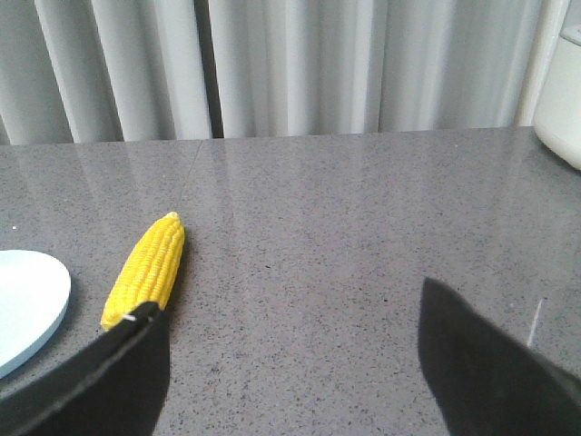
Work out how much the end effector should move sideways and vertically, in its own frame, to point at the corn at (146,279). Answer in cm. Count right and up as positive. -12.8, -12.5
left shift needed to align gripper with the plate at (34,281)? yep
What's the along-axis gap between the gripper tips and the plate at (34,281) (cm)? 29.9
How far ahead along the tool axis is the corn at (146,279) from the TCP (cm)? 24.6
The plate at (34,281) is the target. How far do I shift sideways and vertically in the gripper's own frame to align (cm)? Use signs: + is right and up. -25.9, -15.7
